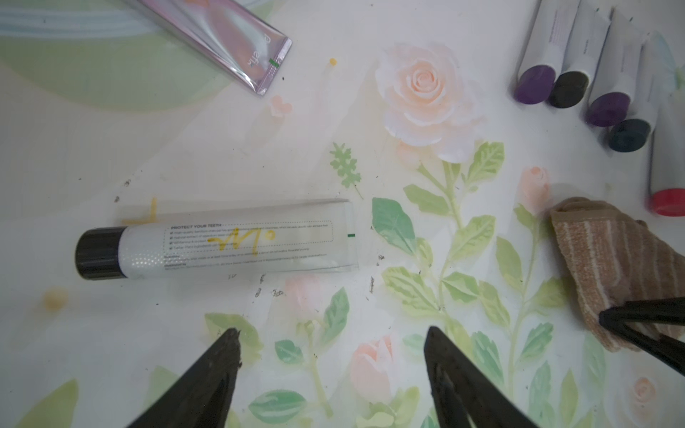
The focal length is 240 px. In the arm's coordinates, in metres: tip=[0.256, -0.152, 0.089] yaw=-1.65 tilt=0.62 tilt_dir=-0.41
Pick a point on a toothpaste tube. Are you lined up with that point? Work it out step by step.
Toothpaste tube: at (218, 242)
Spot straight below the gripper: (312, 296)
Gap right in the picture ≈ -0.059 m
Gap up in the picture ≈ 0.036 m
Picture right, in the arm's axes = (cos(yaw), sin(yaw)) = (cos(-1.65), sin(-1.65)) = (-0.079, -0.997)
Picture up, in the arm's axes = (-sin(yaw), cos(yaw)) = (0.997, -0.079)
Move = gap right × picture right + gap up × picture up = -0.059 × (-0.079, -0.997) + 0.036 × (0.997, -0.079) = (0.041, 0.056) m
Goal = tip + move = (0.256, -0.152) + (0.041, 0.056) = (0.297, -0.096) m
Length of the move = √(0.041² + 0.056²) = 0.069 m
Lined up (within 0.02 m)? 0.069 ≥ 0.02, so no
